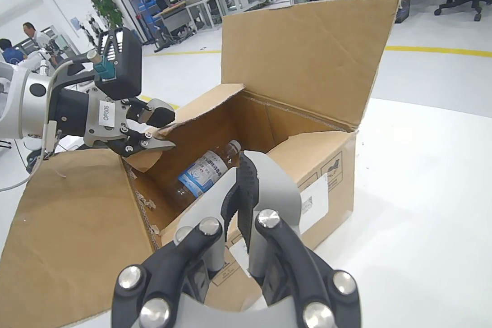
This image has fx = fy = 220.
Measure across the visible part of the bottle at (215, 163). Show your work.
Actual size ≈ 15.8 cm
Opposite edges: (175, 198), (239, 143)
Size in pixels = sqrt((239 - 175)^2 + (198 - 143)^2) = 84 px
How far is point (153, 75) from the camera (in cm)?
369.1
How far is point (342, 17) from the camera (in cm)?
21.1
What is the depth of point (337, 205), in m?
0.285
